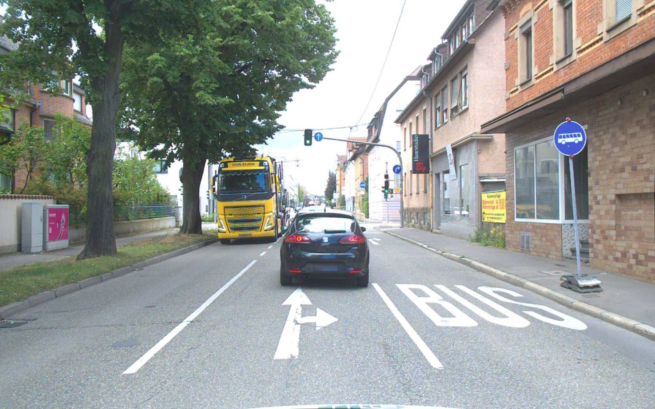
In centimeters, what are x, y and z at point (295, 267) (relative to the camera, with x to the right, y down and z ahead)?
(-68, 114, 996)

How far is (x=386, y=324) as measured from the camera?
7.22 meters

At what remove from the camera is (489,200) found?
2032 centimetres

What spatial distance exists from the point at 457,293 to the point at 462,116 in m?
14.5

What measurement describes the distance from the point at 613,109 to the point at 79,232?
20075 mm

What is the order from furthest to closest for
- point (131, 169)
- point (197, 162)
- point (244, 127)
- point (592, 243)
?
point (131, 169), point (244, 127), point (197, 162), point (592, 243)

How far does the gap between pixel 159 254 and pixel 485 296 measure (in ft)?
36.5

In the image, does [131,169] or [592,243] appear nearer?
[592,243]

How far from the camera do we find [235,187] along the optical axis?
990 inches

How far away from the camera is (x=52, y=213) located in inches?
755

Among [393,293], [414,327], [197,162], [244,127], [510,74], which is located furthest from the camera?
[244,127]

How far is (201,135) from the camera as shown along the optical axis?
76.8 feet

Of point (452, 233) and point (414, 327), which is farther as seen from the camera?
point (452, 233)

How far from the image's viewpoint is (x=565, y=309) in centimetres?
880

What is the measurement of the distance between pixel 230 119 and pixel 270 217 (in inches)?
206

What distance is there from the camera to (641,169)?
10.5 m

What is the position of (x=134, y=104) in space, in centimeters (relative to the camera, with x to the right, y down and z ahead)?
(-741, -347, 2059)

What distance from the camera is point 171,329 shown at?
713 cm

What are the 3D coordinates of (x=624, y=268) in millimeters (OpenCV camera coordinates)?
(5893, 1287, 11121)

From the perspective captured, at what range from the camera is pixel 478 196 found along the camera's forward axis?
2134 cm

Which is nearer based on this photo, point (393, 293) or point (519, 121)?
point (393, 293)

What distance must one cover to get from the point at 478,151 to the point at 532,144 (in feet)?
18.6

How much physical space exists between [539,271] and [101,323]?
29.9 feet
